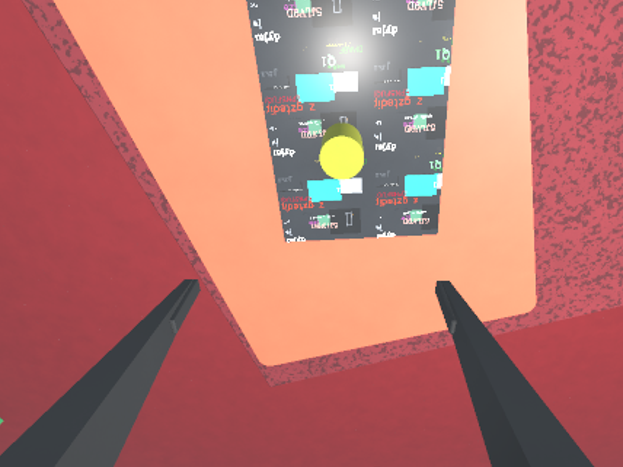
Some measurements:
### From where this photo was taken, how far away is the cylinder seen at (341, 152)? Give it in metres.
Around 0.307 m.

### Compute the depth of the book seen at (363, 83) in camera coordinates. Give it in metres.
Around 0.323 m.

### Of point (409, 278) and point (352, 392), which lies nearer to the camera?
Point (409, 278).

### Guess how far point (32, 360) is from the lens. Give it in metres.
Around 1.543 m.

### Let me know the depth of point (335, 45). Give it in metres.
Around 0.311 m.

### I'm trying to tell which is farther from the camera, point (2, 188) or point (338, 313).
Point (2, 188).

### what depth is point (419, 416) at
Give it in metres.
Around 1.578 m.

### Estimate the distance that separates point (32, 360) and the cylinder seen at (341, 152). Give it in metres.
Around 1.726 m.

